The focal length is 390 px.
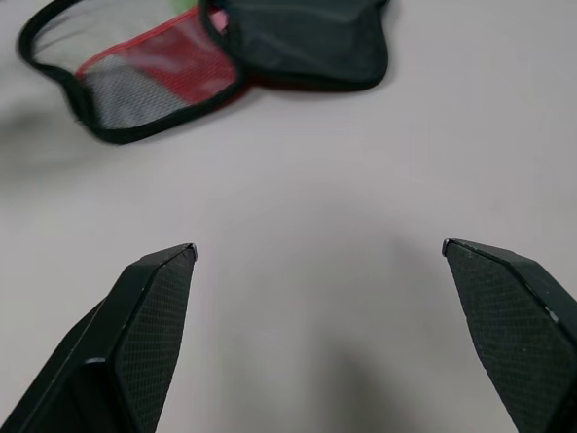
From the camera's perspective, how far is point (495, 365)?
80mm

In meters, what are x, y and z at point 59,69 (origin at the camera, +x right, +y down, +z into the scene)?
(-0.156, -0.100, 0.256)

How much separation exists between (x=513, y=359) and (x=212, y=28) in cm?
25.7

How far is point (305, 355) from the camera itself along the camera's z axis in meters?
0.15

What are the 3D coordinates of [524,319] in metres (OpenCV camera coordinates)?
(0.044, 0.019, 0.071)

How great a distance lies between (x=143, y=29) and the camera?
0.27m

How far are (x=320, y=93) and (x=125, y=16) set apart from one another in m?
0.16

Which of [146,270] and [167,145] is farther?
[167,145]

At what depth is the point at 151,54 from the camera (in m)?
0.26

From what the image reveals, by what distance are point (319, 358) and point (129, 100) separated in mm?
194

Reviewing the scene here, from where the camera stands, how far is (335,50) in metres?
0.25

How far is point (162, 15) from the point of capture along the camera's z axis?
10.85 inches

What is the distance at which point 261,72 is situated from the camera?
24.4 cm

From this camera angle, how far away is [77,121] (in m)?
0.24

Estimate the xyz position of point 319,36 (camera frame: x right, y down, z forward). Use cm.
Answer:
(2.1, -11.9, 25.5)

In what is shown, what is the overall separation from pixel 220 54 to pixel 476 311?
22.7 centimetres

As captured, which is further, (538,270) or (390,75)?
(390,75)

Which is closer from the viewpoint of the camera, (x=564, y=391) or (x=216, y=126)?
(x=564, y=391)

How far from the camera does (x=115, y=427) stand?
0.06m
